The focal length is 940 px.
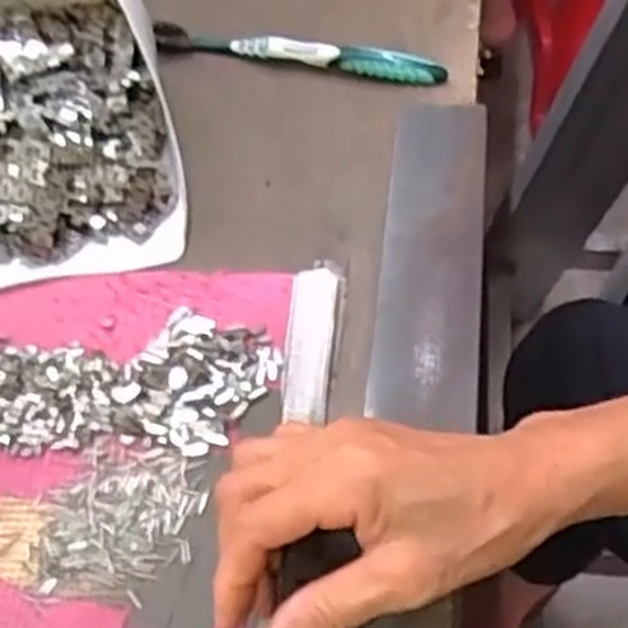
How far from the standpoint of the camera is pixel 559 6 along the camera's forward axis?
146.3 cm

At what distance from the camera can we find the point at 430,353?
0.427m

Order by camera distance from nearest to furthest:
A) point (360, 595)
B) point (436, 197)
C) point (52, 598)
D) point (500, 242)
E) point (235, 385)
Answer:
1. point (360, 595)
2. point (52, 598)
3. point (235, 385)
4. point (436, 197)
5. point (500, 242)

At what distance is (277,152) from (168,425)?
0.597 ft

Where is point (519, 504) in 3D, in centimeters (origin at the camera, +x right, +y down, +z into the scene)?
(7.3, 6.7, 33.1)

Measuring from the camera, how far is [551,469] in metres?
0.336

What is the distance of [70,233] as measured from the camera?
484 mm

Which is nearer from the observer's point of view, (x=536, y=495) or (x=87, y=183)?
(x=536, y=495)

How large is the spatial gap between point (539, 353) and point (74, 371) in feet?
1.147

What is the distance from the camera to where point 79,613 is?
1.223 feet

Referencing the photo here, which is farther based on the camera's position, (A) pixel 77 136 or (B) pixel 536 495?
(A) pixel 77 136

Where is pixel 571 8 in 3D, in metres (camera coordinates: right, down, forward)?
(0.402, -0.478, 1.458)

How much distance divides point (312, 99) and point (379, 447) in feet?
0.883

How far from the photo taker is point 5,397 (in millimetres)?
430

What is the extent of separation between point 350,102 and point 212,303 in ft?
0.523

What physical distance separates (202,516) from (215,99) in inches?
10.26

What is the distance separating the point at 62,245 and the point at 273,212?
0.110 m

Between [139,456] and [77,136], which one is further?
[77,136]

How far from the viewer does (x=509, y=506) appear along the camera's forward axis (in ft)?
1.082

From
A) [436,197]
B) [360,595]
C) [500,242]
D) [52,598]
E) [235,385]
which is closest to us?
[360,595]

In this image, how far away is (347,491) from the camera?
32.3 cm

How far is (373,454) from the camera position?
32.9 cm

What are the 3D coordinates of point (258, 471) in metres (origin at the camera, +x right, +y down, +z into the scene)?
(-0.021, 0.059, 0.351)
